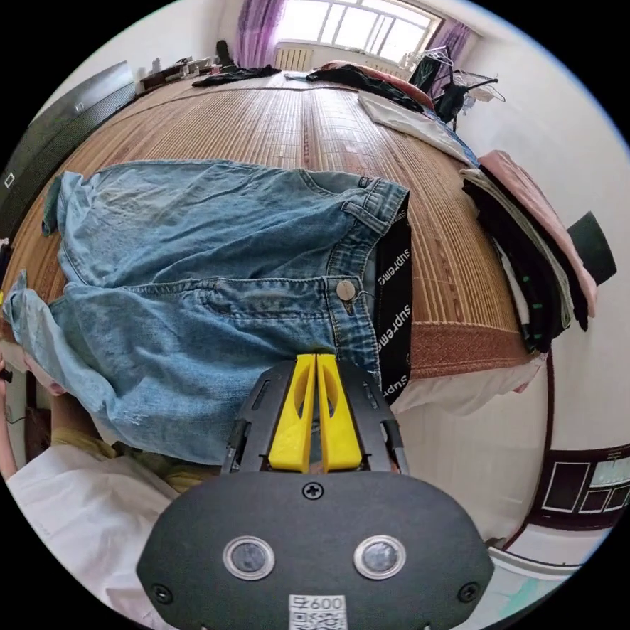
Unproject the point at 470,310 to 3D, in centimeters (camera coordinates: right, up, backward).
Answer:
(27.4, 1.4, -29.3)

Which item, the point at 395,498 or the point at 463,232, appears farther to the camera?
the point at 463,232

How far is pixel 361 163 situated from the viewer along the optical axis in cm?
38.0

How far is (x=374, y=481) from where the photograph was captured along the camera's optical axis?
42mm

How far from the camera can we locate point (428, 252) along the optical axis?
1.024 ft

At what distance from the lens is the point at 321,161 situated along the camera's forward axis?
0.366 metres

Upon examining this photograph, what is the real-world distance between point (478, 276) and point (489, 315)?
0.083 metres

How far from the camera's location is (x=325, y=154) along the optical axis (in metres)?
0.381

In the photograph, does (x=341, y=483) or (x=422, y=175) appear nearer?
(x=341, y=483)

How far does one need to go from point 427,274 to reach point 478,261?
195 millimetres

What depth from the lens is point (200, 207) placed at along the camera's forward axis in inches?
10.58

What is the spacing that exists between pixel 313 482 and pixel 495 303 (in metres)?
0.483

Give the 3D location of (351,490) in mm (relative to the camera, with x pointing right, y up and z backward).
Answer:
(10, -46, -40)

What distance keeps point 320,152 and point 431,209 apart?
0.920 feet

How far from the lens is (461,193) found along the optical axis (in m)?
0.460

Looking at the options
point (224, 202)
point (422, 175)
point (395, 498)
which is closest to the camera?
point (395, 498)

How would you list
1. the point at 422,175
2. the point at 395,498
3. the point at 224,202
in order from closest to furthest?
the point at 395,498
the point at 224,202
the point at 422,175

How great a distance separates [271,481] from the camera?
0.139ft

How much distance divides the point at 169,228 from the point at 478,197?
28.61 inches

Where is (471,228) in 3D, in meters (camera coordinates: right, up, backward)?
(0.391, 0.228, -0.394)

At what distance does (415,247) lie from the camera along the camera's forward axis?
30.9 cm

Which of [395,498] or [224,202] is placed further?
[224,202]
